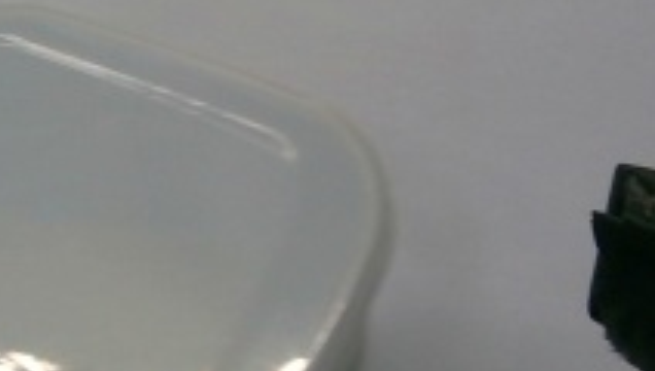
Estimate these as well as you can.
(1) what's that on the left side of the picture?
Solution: a translucent plastic container or lid
(2) How far off is the spot at pixel (600, 353) from whoever took this picture?
Solution: 17.4 cm
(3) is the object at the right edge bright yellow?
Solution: no, it's very dark, almost black.
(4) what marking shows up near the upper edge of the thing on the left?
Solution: there's a bright, shiny streak running along it, just inside the rim.
(5) Please report the distance between the lens and the spot at pixel (239, 100).
Solution: 22.8 cm
(6) How far off is the spot at pixel (557, 307) from whoever took this picture?
Solution: 18.1 cm
(7) Work out how far the plastic container @ (20, 273) is from the camera's viewpoint.
Solution: 19.1 cm
